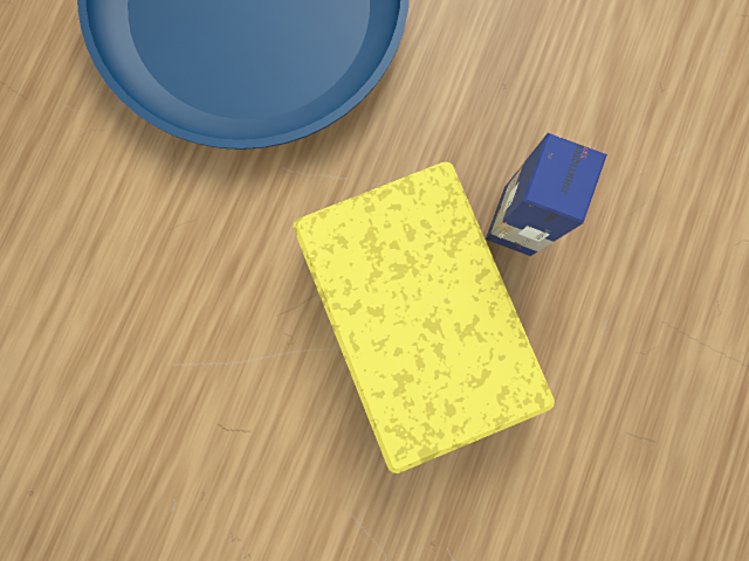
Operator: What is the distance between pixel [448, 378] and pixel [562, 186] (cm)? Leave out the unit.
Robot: 8.3
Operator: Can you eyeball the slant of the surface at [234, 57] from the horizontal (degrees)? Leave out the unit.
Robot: 0
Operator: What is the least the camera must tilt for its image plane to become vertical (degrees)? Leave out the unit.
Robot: 83
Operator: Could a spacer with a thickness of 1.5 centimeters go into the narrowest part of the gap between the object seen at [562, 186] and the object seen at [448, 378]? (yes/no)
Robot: No.
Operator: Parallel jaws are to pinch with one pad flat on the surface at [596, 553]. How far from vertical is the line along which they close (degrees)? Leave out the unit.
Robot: 0
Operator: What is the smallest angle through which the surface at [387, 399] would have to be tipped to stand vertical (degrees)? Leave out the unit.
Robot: 90
